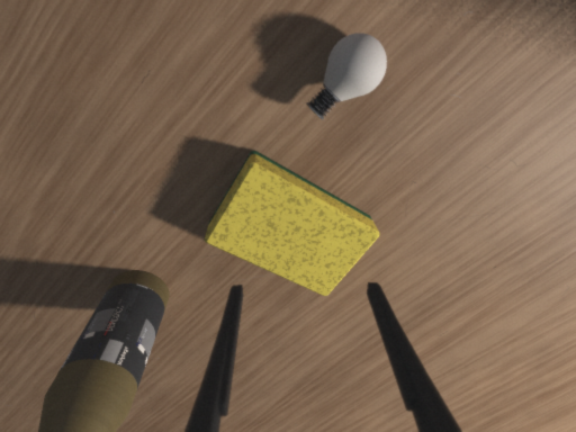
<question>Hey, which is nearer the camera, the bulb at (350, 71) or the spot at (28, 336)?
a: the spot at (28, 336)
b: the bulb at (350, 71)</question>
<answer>b: the bulb at (350, 71)</answer>
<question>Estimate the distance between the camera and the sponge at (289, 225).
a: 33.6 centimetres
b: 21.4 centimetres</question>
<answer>b: 21.4 centimetres</answer>
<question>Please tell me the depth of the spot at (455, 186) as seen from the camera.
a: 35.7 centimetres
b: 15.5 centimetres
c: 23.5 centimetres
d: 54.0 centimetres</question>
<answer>c: 23.5 centimetres</answer>
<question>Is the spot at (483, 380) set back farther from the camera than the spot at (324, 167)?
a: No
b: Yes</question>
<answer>b: Yes</answer>
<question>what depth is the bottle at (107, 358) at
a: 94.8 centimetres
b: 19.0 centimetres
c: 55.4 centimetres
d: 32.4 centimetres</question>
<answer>b: 19.0 centimetres</answer>
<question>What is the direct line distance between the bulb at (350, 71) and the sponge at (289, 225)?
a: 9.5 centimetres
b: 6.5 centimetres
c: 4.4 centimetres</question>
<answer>a: 9.5 centimetres</answer>
